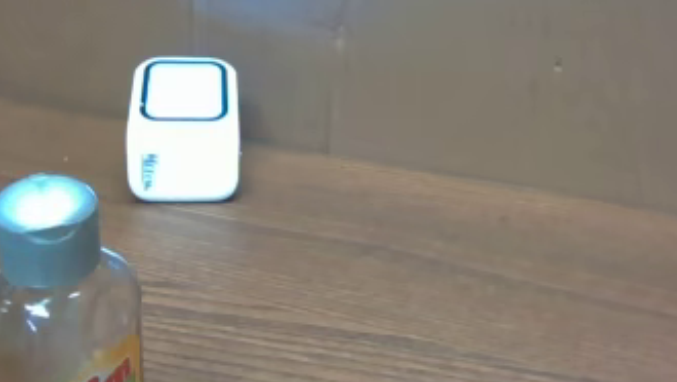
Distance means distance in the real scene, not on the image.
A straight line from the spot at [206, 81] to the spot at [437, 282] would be 26.2 centimetres long.
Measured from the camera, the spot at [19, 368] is 20.8 centimetres away.
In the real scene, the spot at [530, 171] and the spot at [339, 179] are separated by 17.5 centimetres, point to point.
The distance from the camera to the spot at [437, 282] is 47.1 centimetres.
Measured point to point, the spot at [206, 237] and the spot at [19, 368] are 29.1 centimetres apart.
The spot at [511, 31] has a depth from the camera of 57.2 centimetres.
